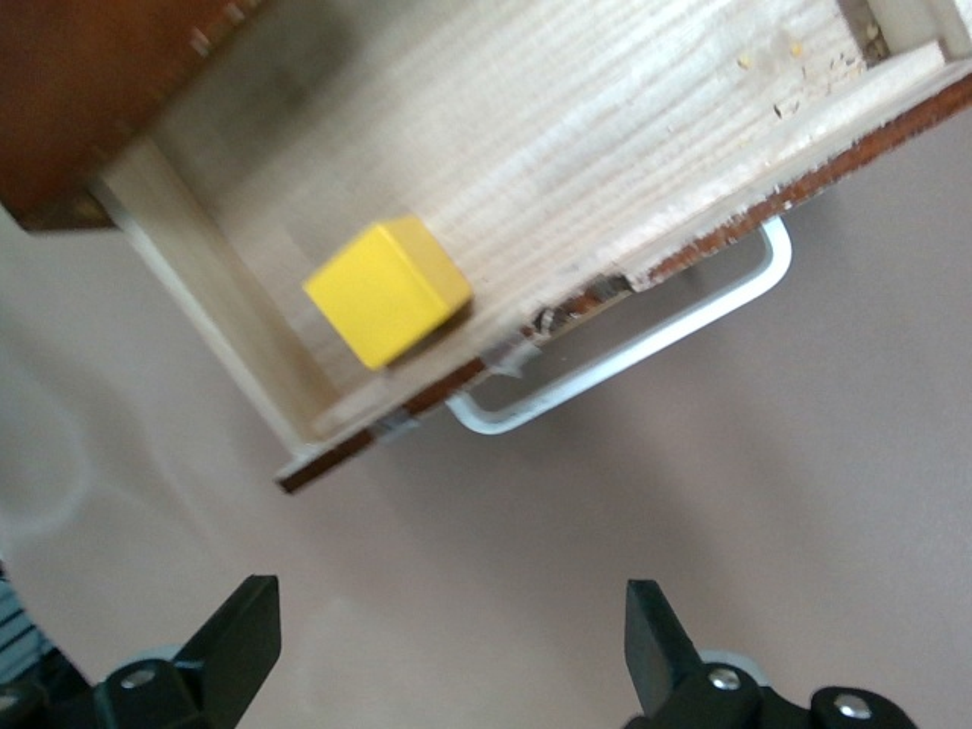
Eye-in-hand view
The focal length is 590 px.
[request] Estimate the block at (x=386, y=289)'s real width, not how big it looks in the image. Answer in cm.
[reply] That'd be about 6.5 centimeters.
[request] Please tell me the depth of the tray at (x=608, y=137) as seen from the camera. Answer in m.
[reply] 0.266 meters or so.
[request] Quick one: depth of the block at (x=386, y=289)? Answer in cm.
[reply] Around 25.6 centimeters.
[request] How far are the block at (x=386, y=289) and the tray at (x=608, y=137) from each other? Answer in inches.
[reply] approx 4.8 inches
